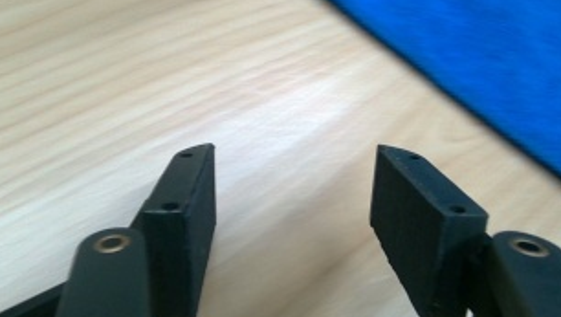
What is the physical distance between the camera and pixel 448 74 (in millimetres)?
209

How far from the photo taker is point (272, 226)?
14.9 cm

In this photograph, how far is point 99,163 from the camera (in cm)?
14.4

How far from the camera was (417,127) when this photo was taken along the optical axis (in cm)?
18.8

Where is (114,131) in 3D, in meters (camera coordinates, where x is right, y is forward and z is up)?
(-0.065, 0.152, 0.011)

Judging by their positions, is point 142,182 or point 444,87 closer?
point 142,182

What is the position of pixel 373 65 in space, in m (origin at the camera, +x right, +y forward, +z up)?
(0.046, 0.200, 0.046)

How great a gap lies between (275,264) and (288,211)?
0.070 feet

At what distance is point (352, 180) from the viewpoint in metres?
0.167

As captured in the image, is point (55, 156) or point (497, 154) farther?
point (497, 154)

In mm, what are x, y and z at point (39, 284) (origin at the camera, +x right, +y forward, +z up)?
(-77, 122, -40)

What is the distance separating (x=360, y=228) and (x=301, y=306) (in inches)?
1.53

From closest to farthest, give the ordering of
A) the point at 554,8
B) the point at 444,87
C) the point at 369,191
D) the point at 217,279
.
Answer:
the point at 217,279 → the point at 369,191 → the point at 444,87 → the point at 554,8

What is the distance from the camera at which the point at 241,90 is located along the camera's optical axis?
173 mm

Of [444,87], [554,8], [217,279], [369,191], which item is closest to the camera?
[217,279]

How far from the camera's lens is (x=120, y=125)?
153mm

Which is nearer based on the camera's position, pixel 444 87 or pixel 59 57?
pixel 59 57

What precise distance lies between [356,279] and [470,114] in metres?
0.107

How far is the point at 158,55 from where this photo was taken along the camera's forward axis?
173mm

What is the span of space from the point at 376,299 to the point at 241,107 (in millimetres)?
92

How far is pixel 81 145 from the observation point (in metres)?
0.146

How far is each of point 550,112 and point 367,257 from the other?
0.137m

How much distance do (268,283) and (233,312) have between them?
0.051ft
